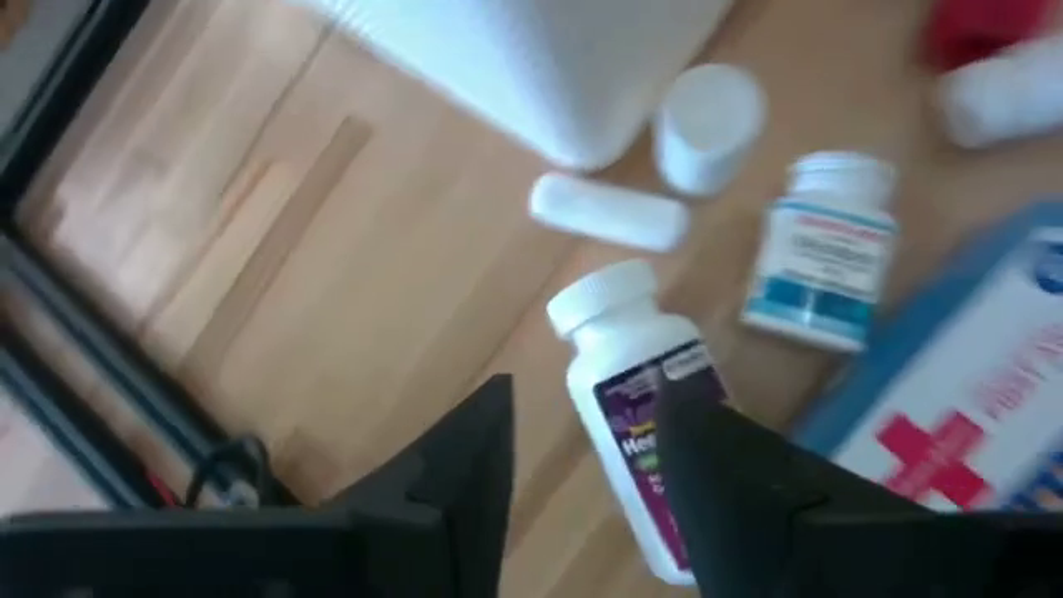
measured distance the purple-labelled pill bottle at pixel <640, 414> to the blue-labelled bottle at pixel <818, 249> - 4 in
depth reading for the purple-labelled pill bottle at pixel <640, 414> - 8 in
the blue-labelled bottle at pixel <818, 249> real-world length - 3 in
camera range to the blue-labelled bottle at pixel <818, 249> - 9 in
